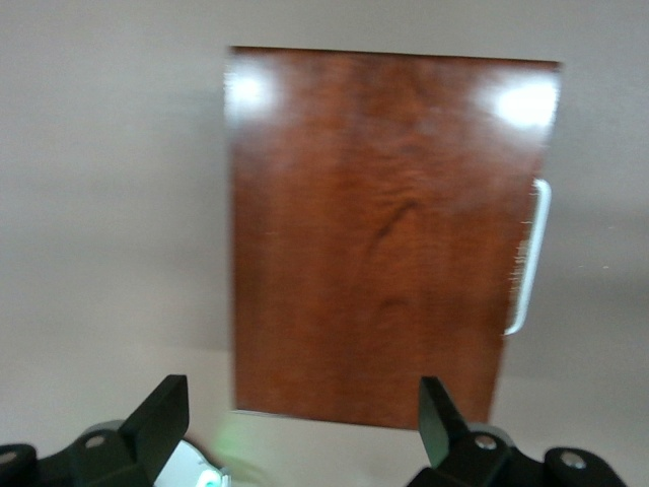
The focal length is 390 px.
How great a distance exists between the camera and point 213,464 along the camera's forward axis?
0.690 m

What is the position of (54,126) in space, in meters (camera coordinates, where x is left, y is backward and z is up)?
(0.389, -0.554, 0.173)

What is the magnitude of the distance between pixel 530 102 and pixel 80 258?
63.3cm

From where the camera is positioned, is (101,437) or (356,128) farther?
(356,128)

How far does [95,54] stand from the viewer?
52.4cm

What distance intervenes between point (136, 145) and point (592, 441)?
32.35 inches

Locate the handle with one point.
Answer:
[532, 259]

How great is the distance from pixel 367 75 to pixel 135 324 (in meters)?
0.534

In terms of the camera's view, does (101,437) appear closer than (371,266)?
Yes

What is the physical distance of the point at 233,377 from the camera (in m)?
0.395

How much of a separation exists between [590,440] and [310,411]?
0.501 metres

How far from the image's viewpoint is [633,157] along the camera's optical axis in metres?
0.502

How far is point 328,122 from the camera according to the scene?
0.319m

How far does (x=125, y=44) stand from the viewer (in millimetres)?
517

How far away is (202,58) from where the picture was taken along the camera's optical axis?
1.686 ft

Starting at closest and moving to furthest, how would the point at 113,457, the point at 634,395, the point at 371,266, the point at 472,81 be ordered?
the point at 113,457 < the point at 472,81 < the point at 371,266 < the point at 634,395

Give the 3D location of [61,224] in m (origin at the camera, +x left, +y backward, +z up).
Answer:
(0.406, -0.593, 0.035)

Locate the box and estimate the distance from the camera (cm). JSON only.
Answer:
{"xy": [374, 233], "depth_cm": 34.0}

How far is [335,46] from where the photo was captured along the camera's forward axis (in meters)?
0.498
